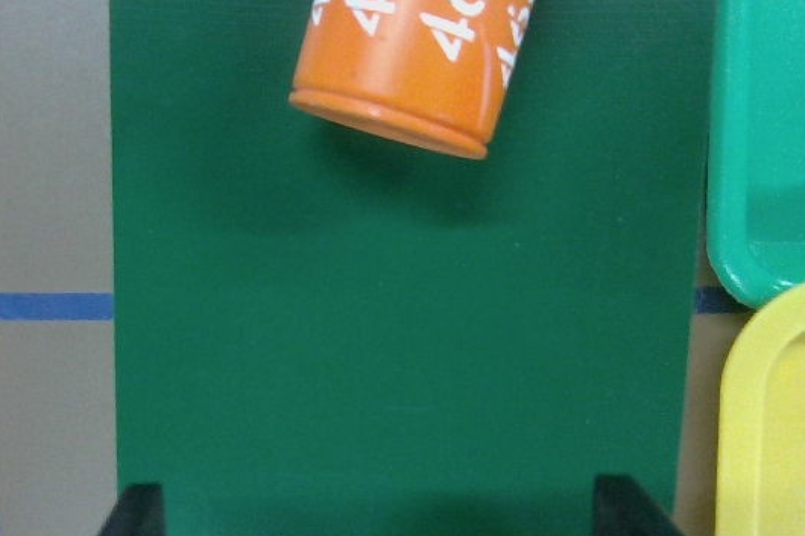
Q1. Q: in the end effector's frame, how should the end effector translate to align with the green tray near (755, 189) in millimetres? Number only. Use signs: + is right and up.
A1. 139, 69

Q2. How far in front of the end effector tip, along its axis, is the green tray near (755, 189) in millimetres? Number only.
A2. 90

